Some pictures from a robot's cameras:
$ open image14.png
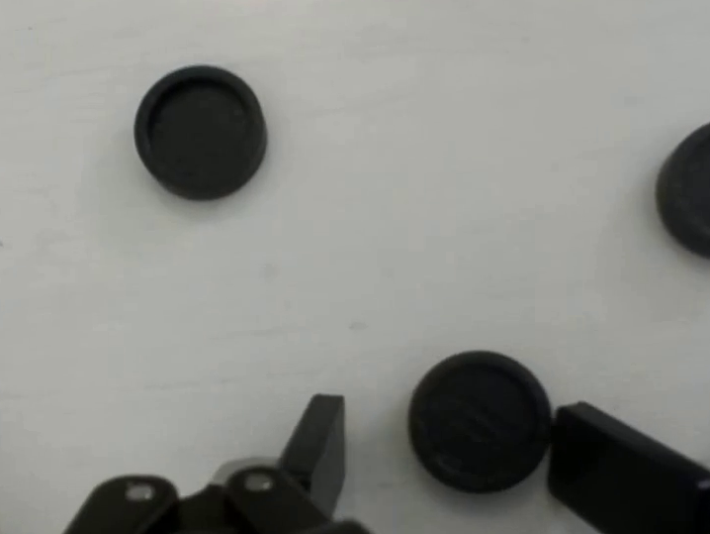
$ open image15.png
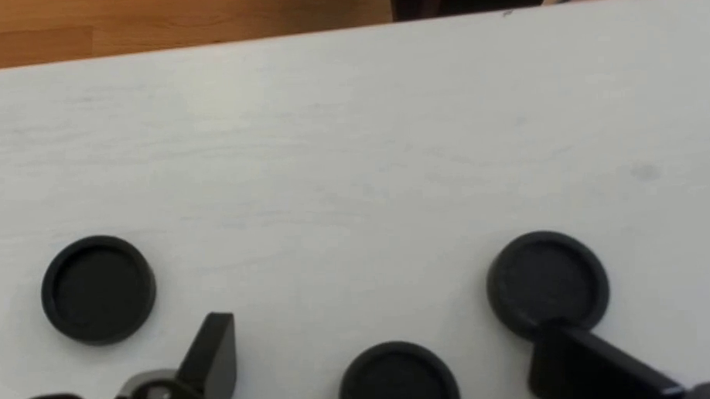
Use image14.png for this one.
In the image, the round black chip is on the left.
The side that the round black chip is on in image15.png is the right.
